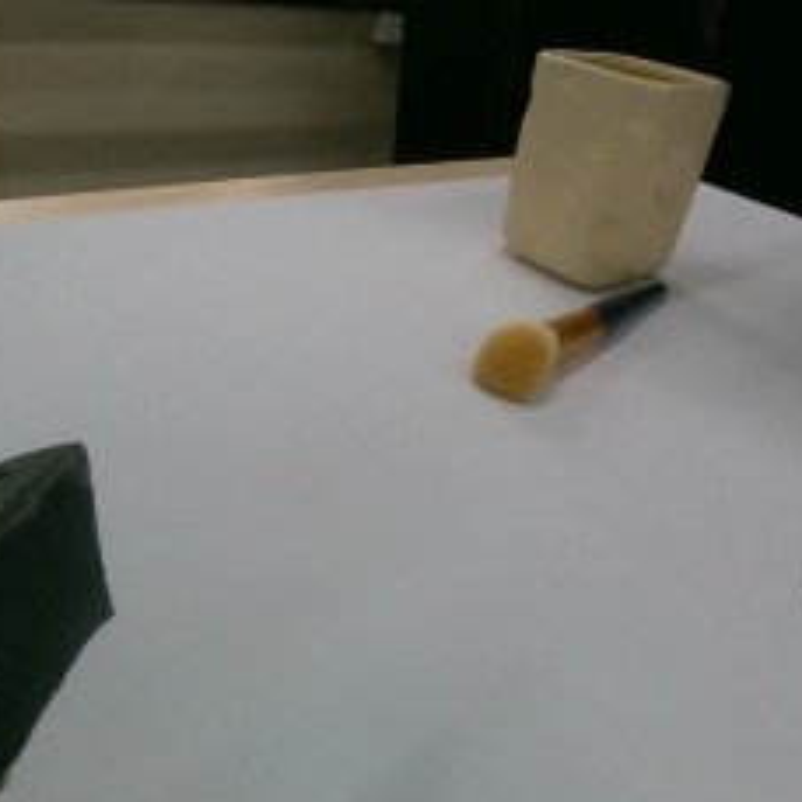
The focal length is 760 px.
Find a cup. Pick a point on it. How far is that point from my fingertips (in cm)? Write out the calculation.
Where the fingertips would meet: at (447, 471), depth ≈ 11.4 cm
Cup: at (611, 166), depth ≈ 37.6 cm
Ahead = object depth − fingertip depth = 37.6 − 11.4 = 26.2 cm
Right of the fingertips ≈ 10.4 cm
Down from the fingertips ≈ -13.4 cm
Total distance = √(ahead² + right² + down²) = √(26.2² + 10.4² + (-13.4)²) = 31.2 cm
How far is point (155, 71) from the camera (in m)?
1.460
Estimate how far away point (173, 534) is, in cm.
21.8
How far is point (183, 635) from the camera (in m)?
0.189
